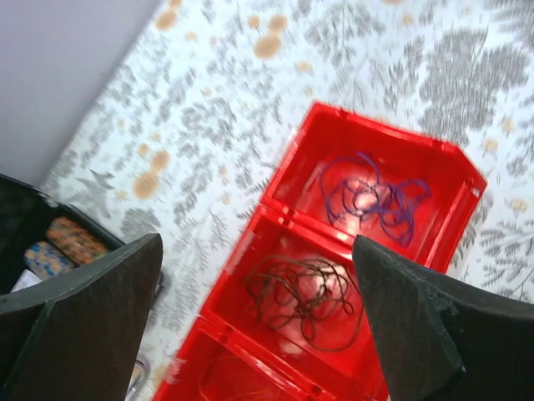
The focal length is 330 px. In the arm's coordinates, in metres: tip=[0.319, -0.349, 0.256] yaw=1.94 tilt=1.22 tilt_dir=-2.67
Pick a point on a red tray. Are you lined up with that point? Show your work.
Red tray: at (303, 373)
Where the gripper would land, going straight down: (316, 285)
Gap right in the image ≈ -0.005 m
Gap up in the image ≈ -0.077 m
Image right, in the arm's axes = (cos(yaw), sin(yaw)) = (cos(1.94), sin(1.94)) = (-0.361, 0.933)
Image up, in the arm's axes = (-sin(yaw), cos(yaw)) = (-0.933, -0.361)
Move = gap right · image right + gap up · image up = -0.005 · (-0.361, 0.933) + (-0.077) · (-0.933, -0.361) = (0.074, 0.023) m
Target = tip + move = (0.319, -0.349) + (0.074, 0.023) = (0.393, -0.326) m
Length of the move = √(0.074² + 0.023²) = 0.077 m
Lined up (within 0.02 m)? 0.077 ≥ 0.02, so no
